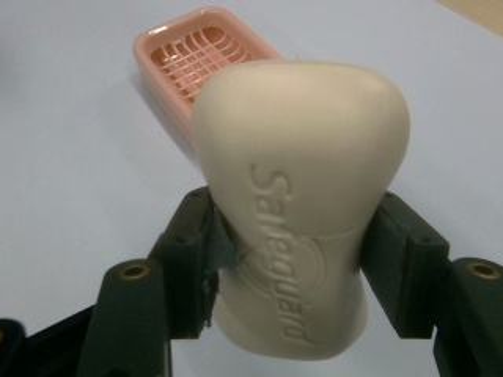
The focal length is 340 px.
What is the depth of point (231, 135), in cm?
7.4
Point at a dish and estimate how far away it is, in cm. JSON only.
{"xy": [195, 60], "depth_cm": 27.5}
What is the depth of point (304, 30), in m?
0.312
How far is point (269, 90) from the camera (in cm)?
7.1
